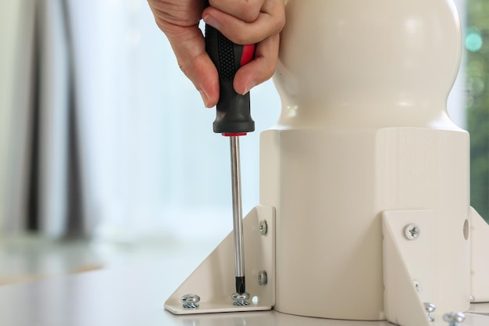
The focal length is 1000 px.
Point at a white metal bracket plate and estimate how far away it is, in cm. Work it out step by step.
Position in the image: (224, 273)
Edges: (175, 313), (274, 231)
Size in pixels = sqrt((274 - 175)**2 + (313 - 231)**2) = 129 px
Real size ~ 8.2 cm
Distance from the camera = focal length * real size / size in pixels = 1000 * 8.2 / 129 = 63.6 cm
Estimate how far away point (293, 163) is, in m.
0.60
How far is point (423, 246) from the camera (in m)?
0.57
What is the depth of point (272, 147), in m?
0.62
